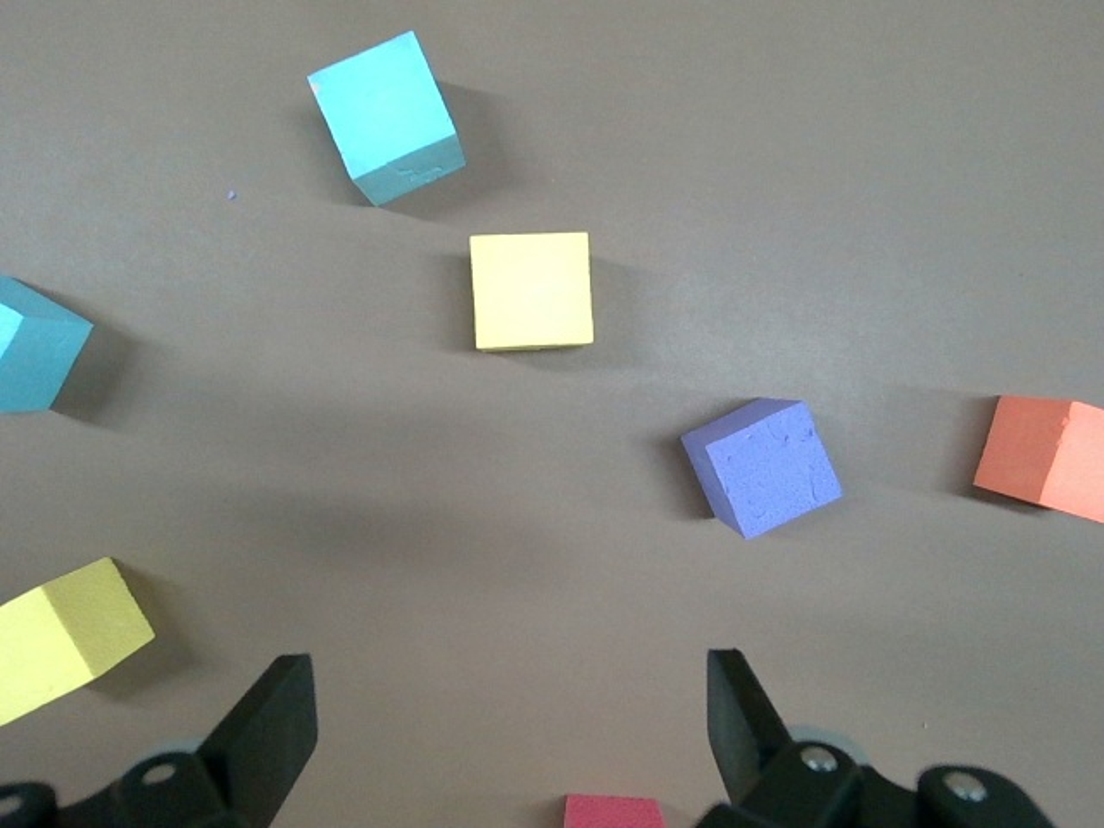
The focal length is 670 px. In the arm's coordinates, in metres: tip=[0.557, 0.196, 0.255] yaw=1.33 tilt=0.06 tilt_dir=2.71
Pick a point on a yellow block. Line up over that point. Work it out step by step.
Yellow block: pixel (66, 630)
Where the gripper would land: (530, 488)
Gap right in the picture ~ -0.253 m
Gap up in the picture ~ -0.065 m
Picture right, in the arm's axes = (cos(yaw), sin(yaw)) = (cos(1.33), sin(1.33)) = (0.238, 0.971)
Picture up, in the arm's axes = (-sin(yaw), cos(yaw)) = (-0.971, 0.238)
Move = gap right * picture right + gap up * picture up = -0.253 * (0.238, 0.971) + (-0.065) * (-0.971, 0.238) = (0.003, -0.261) m
New position = tip + move = (0.557, 0.196) + (0.003, -0.261) = (0.560, -0.065) m
Length of the move = sqrt(0.003**2 + (-0.261)**2) = 0.261 m
Lined up before moving (within 0.02 m)? 0.261 >= 0.02, so no
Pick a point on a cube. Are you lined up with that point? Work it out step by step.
Cube: pixel (382, 102)
Where the gripper would land: (530, 488)
Gap right in the picture ~ -0.075 m
Gap up in the picture ~ 0.216 m
Picture right, in the arm's axes = (cos(yaw), sin(yaw)) = (cos(1.33), sin(1.33)) = (0.238, 0.971)
Picture up, in the arm's axes = (-sin(yaw), cos(yaw)) = (-0.971, 0.238)
Move = gap right * picture right + gap up * picture up = -0.075 * (0.238, 0.971) + 0.216 * (-0.971, 0.238) = (-0.228, -0.021) m
New position = tip + move = (0.557, 0.196) + (-0.228, -0.021) = (0.329, 0.175) m
Length of the move = sqrt((-0.228)**2 + (-0.021)**2) = 0.229 m
Lined up (within 0.02 m)? 0.229 >= 0.02, so no
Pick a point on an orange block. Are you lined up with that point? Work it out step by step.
Orange block: pixel (1044, 447)
Where the gripper would land: (530, 488)
Gap right in the picture ~ 0.298 m
Gap up in the picture ~ 0.026 m
Picture right, in the arm's axes = (cos(yaw), sin(yaw)) = (cos(1.33), sin(1.33)) = (0.238, 0.971)
Picture up, in the arm's axes = (-sin(yaw), cos(yaw)) = (-0.971, 0.238)
Move = gap right * picture right + gap up * picture up = 0.298 * (0.238, 0.971) + 0.026 * (-0.971, 0.238) = (0.046, 0.296) m
New position = tip + move = (0.557, 0.196) + (0.046, 0.296) = (0.603, 0.492) m
Length of the move = sqrt(0.046**2 + 0.296**2) = 0.300 m
Lined up (within 0.02 m)? 0.300 >= 0.02, so no
